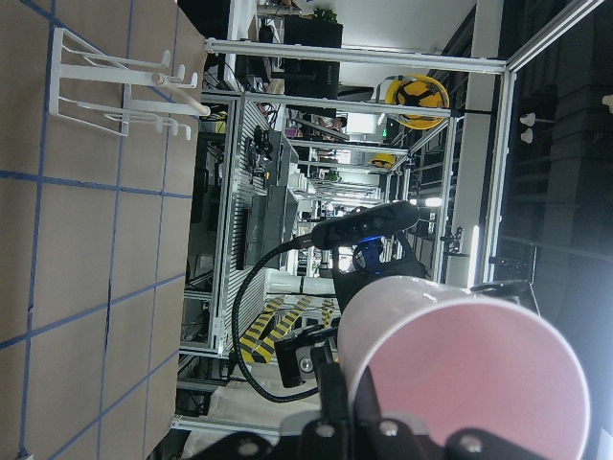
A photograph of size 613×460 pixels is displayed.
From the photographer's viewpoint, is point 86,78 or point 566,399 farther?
point 86,78

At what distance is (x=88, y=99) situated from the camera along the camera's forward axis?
77.4 centimetres

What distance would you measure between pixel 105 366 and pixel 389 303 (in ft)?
3.071

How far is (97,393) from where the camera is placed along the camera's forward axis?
2.990 ft

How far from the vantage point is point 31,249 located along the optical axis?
2.190 ft

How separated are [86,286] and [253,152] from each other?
1.438 meters

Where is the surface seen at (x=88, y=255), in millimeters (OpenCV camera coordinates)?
(-410, 44, 826)

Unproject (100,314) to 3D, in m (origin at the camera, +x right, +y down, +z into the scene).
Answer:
(-0.418, 0.166, 0.888)

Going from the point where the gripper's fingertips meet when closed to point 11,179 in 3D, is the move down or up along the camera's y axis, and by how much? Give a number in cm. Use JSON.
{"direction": "up", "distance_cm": 12.9}

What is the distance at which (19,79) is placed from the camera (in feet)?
1.987

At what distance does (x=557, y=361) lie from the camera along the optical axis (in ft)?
0.506

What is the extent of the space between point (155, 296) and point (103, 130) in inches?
19.31

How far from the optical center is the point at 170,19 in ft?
3.544

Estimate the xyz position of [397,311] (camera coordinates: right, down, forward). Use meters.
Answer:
(0.029, 0.027, 0.148)

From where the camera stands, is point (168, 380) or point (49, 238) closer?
point (49, 238)

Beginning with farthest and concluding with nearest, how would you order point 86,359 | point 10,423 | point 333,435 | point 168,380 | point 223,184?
point 223,184
point 168,380
point 86,359
point 10,423
point 333,435

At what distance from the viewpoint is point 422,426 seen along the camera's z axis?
0.124 meters

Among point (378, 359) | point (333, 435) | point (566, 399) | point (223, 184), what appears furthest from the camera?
point (223, 184)

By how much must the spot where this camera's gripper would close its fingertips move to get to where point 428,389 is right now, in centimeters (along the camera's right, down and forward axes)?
(4.2, 1.4, 4.2)

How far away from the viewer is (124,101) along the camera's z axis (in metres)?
0.894

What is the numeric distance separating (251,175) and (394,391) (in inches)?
82.21

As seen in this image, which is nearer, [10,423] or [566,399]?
[566,399]

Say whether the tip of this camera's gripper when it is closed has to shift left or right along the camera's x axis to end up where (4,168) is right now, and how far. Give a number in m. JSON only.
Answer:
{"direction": "left", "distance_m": 0.423}

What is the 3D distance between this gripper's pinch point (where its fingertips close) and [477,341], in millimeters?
67

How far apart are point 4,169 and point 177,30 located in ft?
2.279

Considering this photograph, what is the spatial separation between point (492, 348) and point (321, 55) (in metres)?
1.293

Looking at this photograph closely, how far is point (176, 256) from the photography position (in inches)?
50.96
